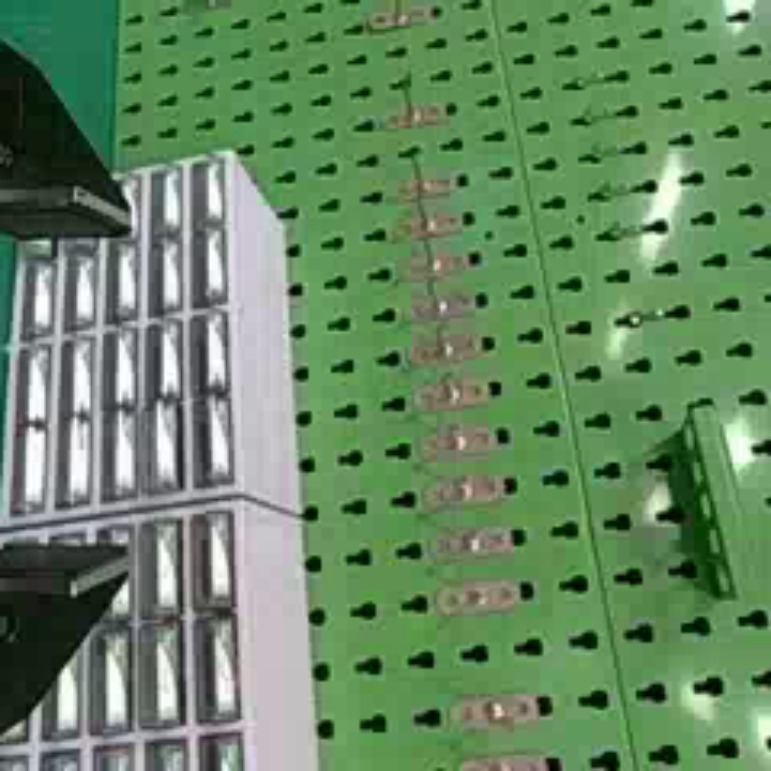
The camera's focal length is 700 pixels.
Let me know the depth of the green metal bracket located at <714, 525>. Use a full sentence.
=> The green metal bracket located at <714, 525> is at a depth of 58.2 cm.
